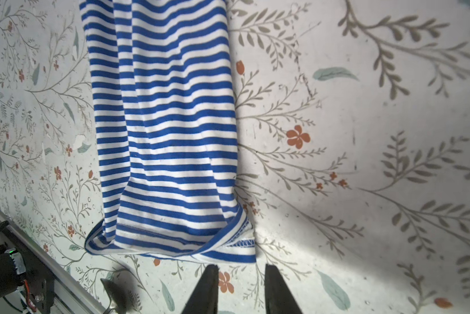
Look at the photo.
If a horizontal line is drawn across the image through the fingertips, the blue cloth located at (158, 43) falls above it.
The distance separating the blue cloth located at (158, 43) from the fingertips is 0.169 m.
